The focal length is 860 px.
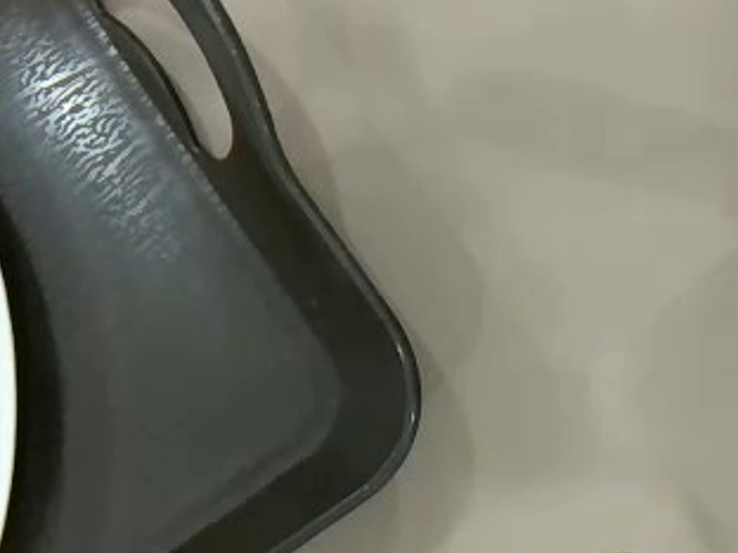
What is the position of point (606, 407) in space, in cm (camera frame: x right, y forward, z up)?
(6.7, 23.4, -3.6)

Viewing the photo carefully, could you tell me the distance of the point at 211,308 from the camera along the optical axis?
0.248m

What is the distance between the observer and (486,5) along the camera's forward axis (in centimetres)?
26.0

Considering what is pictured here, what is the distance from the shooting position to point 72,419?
0.246 meters

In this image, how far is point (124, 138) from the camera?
0.261 m

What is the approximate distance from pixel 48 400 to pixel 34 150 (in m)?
0.082

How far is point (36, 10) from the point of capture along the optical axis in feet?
0.897

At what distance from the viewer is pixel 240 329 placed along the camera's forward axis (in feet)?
0.808

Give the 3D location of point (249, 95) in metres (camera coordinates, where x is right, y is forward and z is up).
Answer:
(-0.034, 0.239, 0.052)

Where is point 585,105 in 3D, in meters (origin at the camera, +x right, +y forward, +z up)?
(0.065, 0.251, 0.052)

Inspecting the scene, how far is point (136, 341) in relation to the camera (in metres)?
0.248

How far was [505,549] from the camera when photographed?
229 mm

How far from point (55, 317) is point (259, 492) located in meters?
0.083

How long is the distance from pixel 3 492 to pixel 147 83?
133mm

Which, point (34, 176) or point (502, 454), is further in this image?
point (34, 176)

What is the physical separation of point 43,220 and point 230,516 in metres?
0.110

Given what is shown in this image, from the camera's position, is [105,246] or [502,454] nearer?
[502,454]

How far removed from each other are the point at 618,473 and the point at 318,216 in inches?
4.34

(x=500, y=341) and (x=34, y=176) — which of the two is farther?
(x=34, y=176)

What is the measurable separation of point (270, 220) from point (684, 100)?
13.1 centimetres

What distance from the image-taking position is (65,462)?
24.3cm
